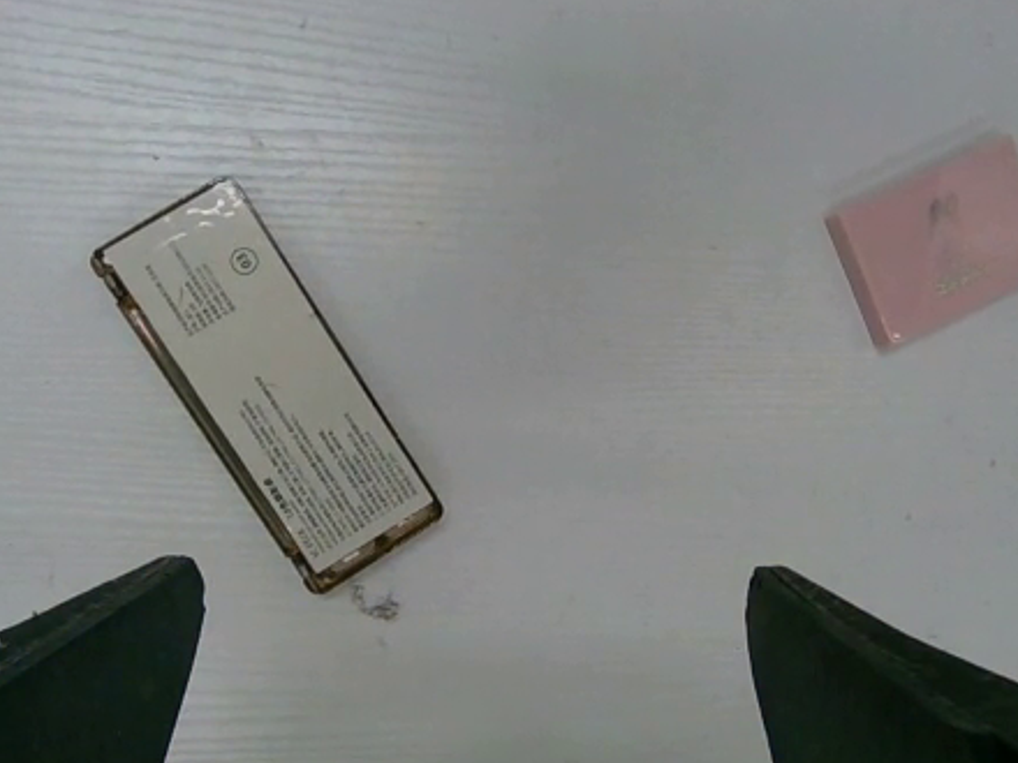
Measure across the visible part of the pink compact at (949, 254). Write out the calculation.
Physical size: about 5.3 cm
Edges: (914, 177), (975, 310)
Apparent size = sqrt((975 - 914)^2 + (310 - 177)^2) = 146 px
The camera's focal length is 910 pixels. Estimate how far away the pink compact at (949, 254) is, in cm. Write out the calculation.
Depth = focal length * physical size / apparent size = 910 * 5.3 / 146 = 33.0 cm
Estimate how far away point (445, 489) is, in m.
0.31
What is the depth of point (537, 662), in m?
0.32
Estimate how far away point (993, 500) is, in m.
0.34
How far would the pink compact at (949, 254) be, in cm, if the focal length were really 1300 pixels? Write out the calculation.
Depth = focal length * physical size / apparent size = 1300 * 5.3 / 146 = 47.2 cm
